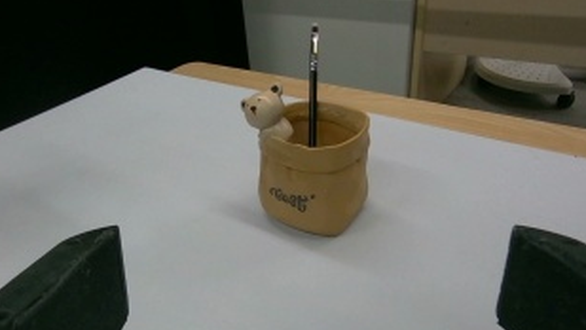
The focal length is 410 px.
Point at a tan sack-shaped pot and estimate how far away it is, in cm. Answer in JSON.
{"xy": [311, 179], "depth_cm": 27.5}
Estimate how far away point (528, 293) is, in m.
0.086
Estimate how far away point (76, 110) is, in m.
0.565
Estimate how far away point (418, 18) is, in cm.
136.8
